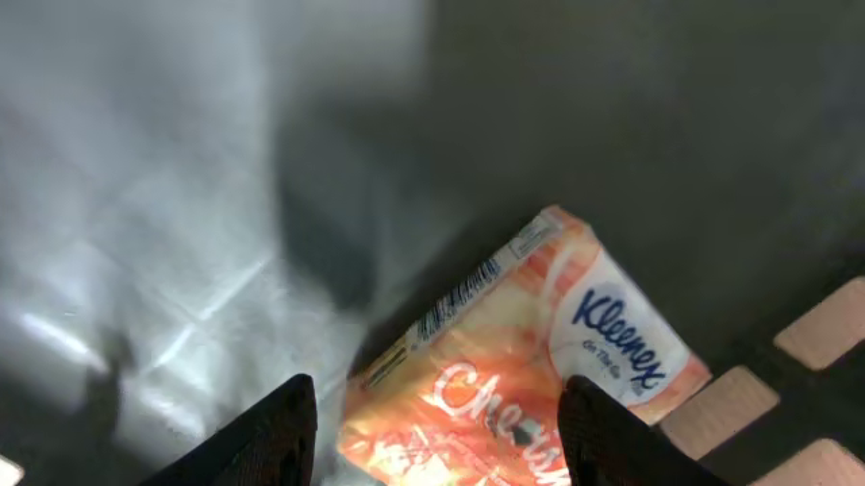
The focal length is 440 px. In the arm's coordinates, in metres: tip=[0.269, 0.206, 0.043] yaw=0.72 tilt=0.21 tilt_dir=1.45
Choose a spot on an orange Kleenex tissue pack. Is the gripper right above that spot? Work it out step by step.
Orange Kleenex tissue pack: at (526, 358)
Going straight down, the gripper lands at: (429, 391)
Error right in the picture ≈ 0.021 m
Error up in the picture ≈ 0.008 m
Picture right, in the arm's axes = (cos(yaw), sin(yaw)) = (cos(0.72), sin(0.72)) = (0.752, 0.659)
Picture up, in the arm's axes = (-sin(yaw), cos(yaw)) = (-0.659, 0.752)
Move = error right · picture right + error up · picture up = 0.021 · (0.752, 0.659) + 0.008 · (-0.659, 0.752) = (0.011, 0.020) m
New position = tip + move = (0.269, 0.206) + (0.011, 0.020) = (0.280, 0.226) m
Length of the move = √(0.011² + 0.020²) = 0.023 m
Lined up (within 0.02 m)? 0.023 ≥ 0.02, so no
